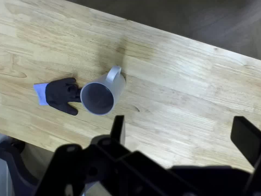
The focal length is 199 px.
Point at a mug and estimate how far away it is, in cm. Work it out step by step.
Location: (104, 93)
Edges: (84, 107), (125, 79)
Size in pixels = sqrt((125 - 84)^2 + (107 - 79)^2) = 50 px
Actual size ≈ 13.4 cm
Distance = focal length * actual size / size in pixels = 199 * 13.4 / 50 = 53.3 cm
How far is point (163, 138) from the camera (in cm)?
62.0
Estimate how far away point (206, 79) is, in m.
0.524
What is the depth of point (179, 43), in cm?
50.2
